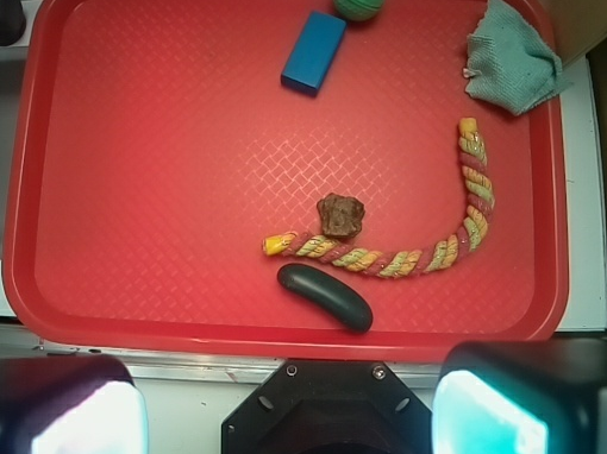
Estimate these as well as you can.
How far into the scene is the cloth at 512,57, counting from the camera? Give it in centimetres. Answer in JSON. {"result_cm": 29.4}
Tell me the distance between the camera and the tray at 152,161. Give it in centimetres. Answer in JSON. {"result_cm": 29.3}
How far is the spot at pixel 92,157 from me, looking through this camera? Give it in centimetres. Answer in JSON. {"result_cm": 29.2}
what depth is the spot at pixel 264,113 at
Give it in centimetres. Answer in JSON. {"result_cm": 30.2}
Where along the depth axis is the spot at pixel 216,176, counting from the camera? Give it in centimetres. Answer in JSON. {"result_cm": 29.4}
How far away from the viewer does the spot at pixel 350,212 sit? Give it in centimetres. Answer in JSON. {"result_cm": 28.3}
